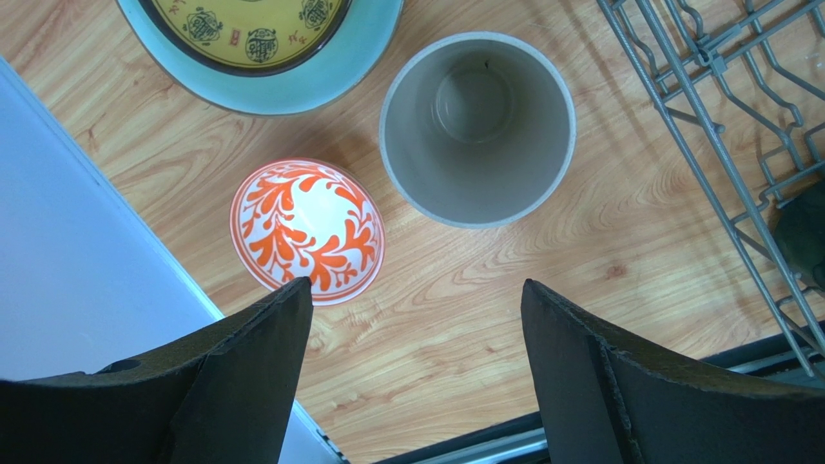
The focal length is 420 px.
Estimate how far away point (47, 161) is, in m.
0.391
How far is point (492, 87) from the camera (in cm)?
29.6
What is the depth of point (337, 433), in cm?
46.3
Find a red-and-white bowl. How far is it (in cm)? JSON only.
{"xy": [307, 230], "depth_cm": 34.6}
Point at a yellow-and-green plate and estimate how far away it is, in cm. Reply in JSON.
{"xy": [262, 38], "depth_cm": 27.4}
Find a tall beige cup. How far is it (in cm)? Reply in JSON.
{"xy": [476, 125], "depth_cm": 30.8}
